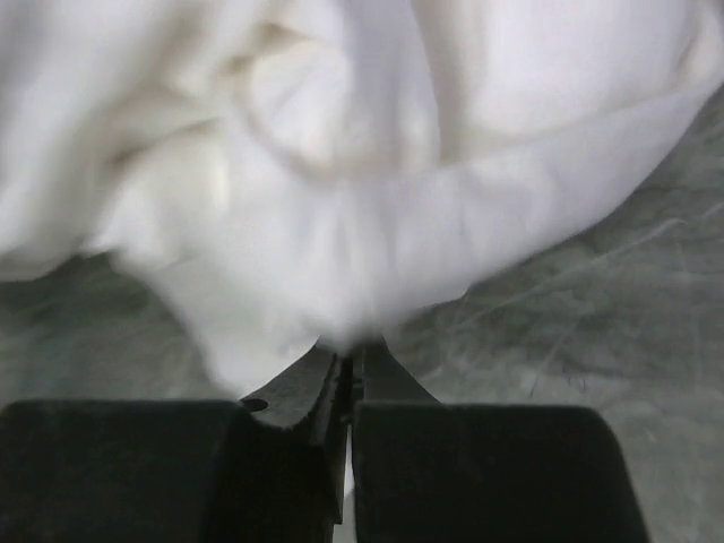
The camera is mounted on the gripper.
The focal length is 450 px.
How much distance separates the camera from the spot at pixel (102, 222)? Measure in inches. Its depth is about 7.2 in.
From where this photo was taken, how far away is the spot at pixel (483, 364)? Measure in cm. I'd estimate 19.0 cm.
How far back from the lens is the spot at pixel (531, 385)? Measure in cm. About 18.6 cm from the camera.
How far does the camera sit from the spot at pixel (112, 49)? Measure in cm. 14.1 cm, roughly.
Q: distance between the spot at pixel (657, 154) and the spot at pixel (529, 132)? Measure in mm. 43 mm
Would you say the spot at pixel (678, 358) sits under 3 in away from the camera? No
